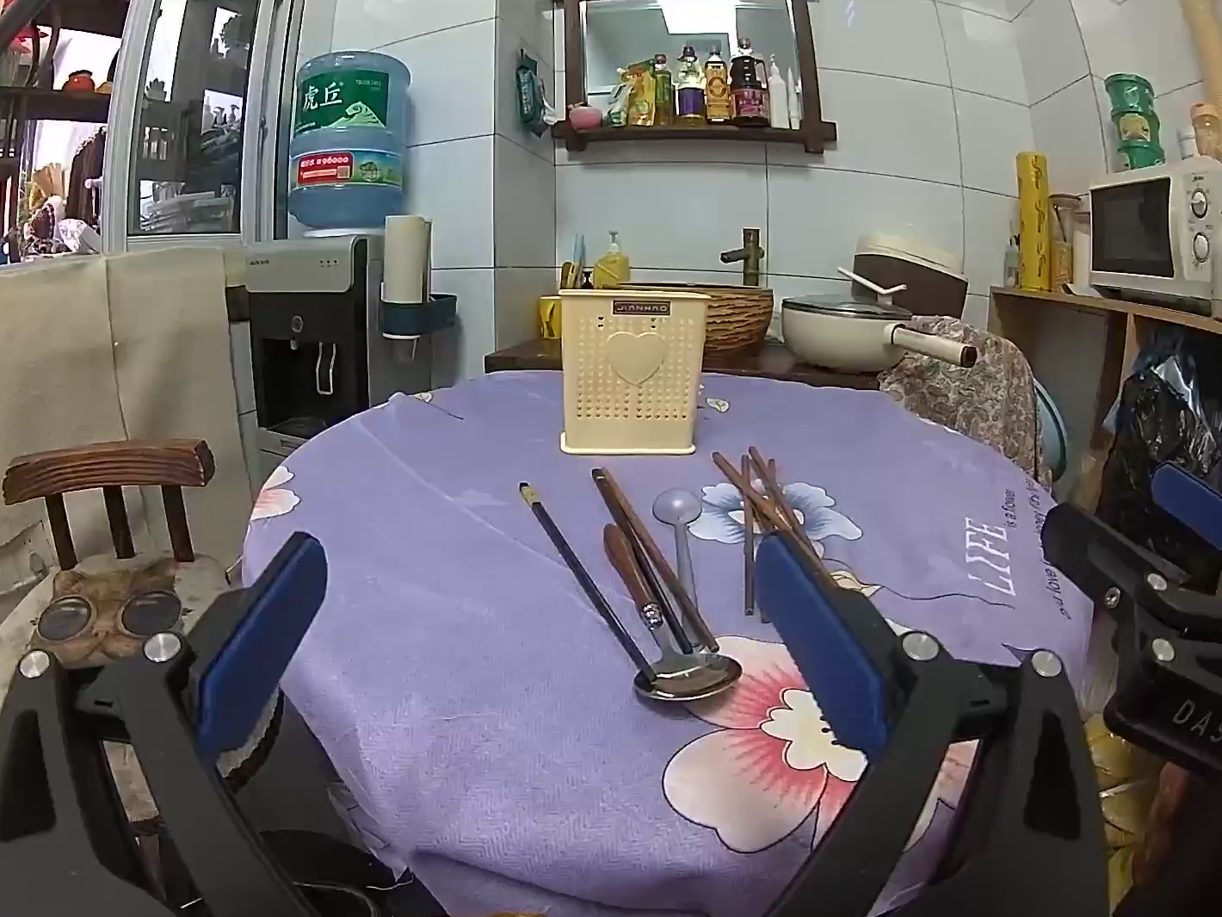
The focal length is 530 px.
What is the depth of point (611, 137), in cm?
130.9
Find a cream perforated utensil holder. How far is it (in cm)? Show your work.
Position in the image: (631, 372)
Edges: (563, 371), (701, 371)
Apparent size = 701 - 563 = 138 px
Actual size ≈ 13.2 cm
Depth = focal length × actual size / apparent size = 530 × 13.2 / 138 = 50.7 cm
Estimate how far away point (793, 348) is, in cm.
96.4
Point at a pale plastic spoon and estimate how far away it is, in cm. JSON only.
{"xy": [678, 514], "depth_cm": 37.5}
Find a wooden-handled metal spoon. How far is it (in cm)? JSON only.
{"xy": [689, 678], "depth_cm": 19.1}
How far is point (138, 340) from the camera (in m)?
0.789
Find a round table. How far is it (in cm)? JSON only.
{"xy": [453, 729], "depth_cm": 17.8}
